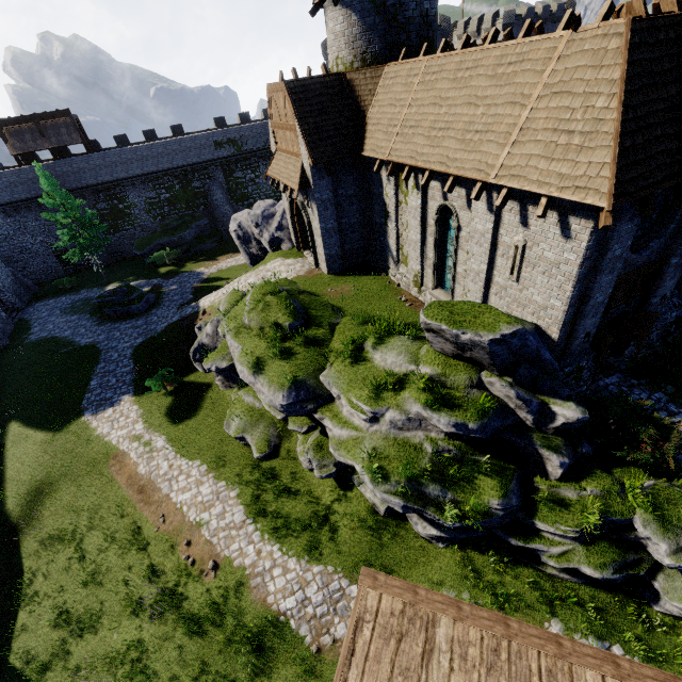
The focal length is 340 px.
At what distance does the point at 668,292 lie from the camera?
39.4ft

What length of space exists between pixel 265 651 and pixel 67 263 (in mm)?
43479

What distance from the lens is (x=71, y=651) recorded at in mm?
12164

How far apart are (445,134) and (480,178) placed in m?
2.74

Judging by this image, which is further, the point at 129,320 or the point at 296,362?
the point at 129,320

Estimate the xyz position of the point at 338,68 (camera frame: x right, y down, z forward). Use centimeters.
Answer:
(-13, -1362, 1706)

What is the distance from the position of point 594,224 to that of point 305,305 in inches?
429

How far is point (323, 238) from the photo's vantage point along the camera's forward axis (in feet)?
60.2

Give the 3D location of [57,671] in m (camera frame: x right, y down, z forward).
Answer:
(-9.87, 11.50, 11.85)

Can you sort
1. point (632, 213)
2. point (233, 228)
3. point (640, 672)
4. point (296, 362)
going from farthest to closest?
point (233, 228)
point (296, 362)
point (632, 213)
point (640, 672)

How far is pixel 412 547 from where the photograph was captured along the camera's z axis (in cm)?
1168

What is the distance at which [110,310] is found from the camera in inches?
1073

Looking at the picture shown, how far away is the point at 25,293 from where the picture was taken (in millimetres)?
33250

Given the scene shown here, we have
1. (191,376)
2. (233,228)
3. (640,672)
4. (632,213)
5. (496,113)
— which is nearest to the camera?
(640,672)

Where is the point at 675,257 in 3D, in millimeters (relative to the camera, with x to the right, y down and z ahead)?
(10669, -2672, 10891)

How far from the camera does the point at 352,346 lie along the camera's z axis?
13.2m

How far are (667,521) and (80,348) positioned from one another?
3170cm

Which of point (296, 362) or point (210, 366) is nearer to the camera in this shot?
point (296, 362)

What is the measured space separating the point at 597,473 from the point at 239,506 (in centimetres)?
1245

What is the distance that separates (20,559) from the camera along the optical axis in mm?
15016

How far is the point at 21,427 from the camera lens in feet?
63.0

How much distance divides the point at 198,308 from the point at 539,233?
20288 millimetres

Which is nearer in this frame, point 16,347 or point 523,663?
point 523,663
